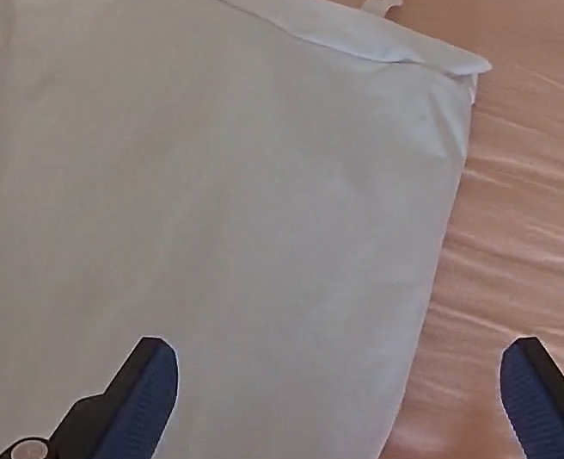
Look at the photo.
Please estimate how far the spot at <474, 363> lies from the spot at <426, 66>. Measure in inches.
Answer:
About 6 inches
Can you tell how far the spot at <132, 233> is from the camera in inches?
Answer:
About 9 inches
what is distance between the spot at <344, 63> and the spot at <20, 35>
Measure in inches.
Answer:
About 8 inches
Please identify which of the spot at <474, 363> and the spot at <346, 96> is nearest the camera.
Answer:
The spot at <474, 363>
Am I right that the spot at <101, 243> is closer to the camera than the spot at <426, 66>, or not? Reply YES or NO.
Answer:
YES
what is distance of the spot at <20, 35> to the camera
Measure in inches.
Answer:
About 11 inches
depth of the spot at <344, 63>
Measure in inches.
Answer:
About 11 inches
